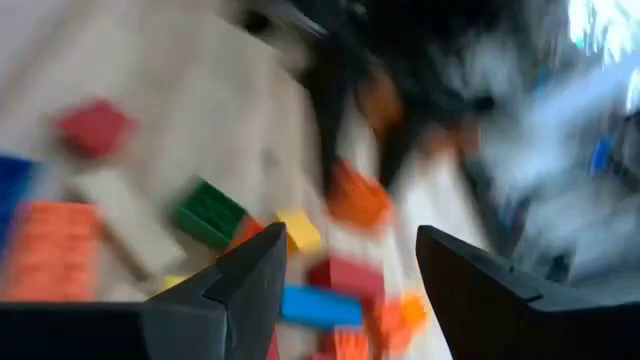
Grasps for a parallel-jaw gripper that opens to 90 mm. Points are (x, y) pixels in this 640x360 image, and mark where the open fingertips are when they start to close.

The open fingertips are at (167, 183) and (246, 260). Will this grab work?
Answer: No

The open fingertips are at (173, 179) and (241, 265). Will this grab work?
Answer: No

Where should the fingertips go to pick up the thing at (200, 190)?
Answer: [[149, 234], [253, 212]]

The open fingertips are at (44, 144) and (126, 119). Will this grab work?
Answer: Yes

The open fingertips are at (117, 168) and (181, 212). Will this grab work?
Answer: No

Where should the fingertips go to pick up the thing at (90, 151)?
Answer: [[60, 112], [127, 159]]

